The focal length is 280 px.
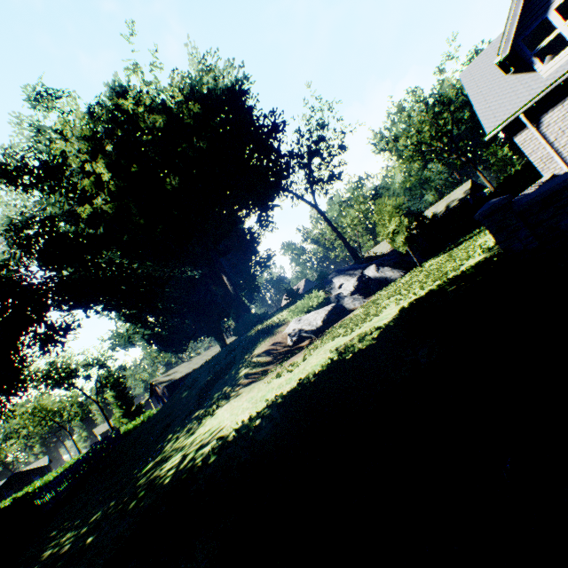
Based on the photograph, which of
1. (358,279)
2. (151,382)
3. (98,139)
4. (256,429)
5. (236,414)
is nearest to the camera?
(256,429)

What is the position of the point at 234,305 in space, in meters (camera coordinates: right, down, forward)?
(-5.70, 2.51, 32.84)

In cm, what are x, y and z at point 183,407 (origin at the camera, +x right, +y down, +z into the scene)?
(-617, 758, 1739)

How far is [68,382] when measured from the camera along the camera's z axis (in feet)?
154

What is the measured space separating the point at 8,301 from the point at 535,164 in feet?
120

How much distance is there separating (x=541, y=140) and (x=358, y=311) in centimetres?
960

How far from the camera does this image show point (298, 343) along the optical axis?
1440 cm

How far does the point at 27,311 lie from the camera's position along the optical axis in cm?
2773

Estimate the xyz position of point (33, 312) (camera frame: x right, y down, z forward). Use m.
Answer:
(-23.96, 2.76, 27.14)

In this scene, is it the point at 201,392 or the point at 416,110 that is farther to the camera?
the point at 416,110

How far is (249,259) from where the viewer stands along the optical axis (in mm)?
47281

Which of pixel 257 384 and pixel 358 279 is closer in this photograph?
pixel 257 384

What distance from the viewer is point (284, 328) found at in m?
17.1

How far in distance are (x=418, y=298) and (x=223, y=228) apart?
98.9ft

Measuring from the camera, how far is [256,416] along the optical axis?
6.34 m

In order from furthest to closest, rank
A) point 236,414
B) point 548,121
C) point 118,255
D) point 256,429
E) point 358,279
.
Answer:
1. point 118,255
2. point 358,279
3. point 548,121
4. point 236,414
5. point 256,429

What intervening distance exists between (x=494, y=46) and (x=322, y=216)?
19.4 meters

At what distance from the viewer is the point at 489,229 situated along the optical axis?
4273mm

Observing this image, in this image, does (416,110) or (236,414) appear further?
(416,110)

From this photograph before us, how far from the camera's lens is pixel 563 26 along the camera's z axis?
9602mm

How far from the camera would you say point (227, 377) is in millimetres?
14578

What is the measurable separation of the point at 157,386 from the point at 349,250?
41.4 metres

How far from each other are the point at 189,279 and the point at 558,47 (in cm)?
3686
